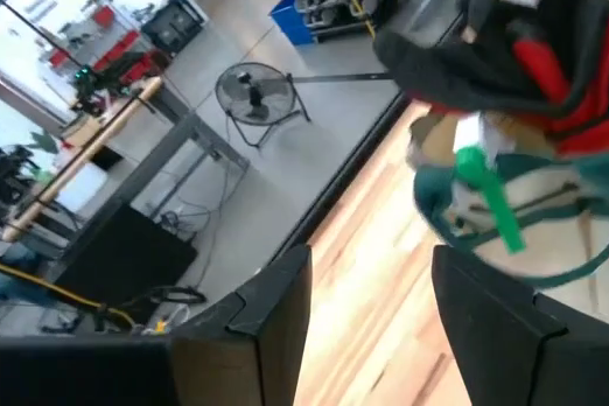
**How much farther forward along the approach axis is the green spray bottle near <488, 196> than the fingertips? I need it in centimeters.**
Looks like 10.3 centimetres.

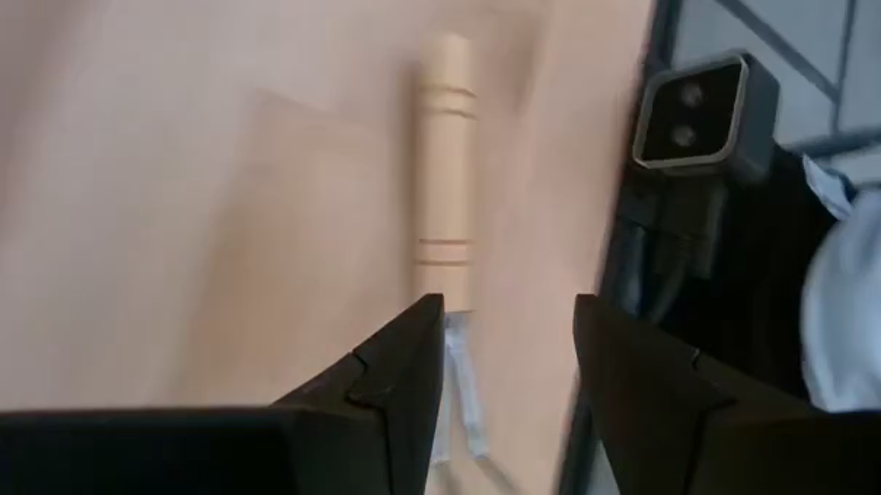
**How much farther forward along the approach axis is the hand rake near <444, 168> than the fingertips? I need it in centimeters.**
Looks like 6.5 centimetres.

